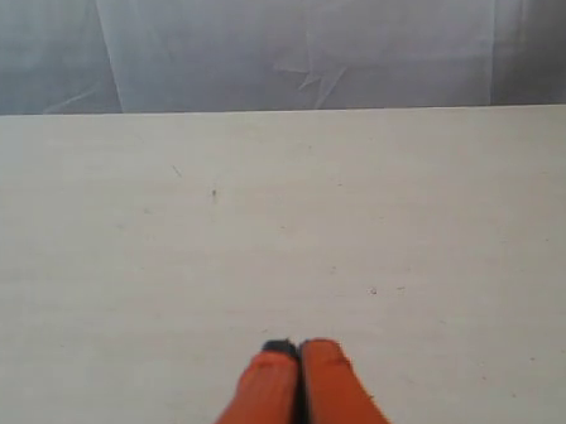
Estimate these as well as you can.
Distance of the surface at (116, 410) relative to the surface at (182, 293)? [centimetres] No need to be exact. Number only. 10
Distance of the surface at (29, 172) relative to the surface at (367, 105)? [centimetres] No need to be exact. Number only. 42
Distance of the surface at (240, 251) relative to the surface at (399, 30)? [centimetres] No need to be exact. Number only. 42
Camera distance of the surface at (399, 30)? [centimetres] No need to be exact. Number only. 76
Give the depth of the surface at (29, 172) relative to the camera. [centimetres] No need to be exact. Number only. 59
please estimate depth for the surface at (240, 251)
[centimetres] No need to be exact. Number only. 47
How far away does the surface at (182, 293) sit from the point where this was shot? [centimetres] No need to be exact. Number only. 43
